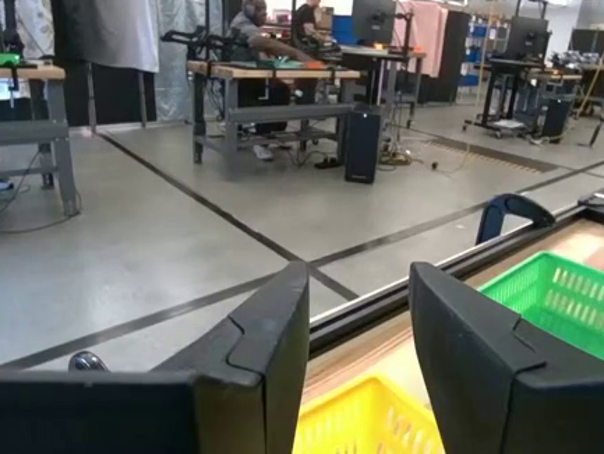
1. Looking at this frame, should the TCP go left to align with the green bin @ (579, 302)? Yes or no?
No
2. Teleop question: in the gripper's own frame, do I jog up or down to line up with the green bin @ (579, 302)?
down
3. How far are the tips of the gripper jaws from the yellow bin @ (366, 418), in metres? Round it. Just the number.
0.19
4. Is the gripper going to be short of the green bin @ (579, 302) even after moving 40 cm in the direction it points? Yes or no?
No
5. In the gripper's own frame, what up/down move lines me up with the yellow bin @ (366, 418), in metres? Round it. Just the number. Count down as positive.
0.15
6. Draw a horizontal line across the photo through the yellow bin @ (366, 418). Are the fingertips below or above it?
Above
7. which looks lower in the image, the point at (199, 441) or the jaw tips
The point at (199, 441)
